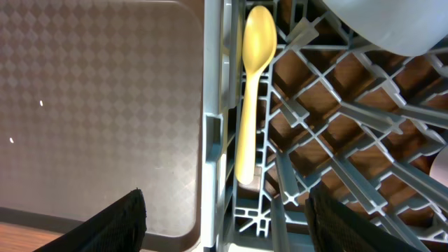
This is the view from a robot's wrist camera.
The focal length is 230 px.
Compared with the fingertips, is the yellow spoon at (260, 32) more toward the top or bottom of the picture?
top
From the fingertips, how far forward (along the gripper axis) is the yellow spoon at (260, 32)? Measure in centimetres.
13.0
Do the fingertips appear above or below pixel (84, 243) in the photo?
above
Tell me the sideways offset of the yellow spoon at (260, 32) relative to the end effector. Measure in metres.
right by 0.031
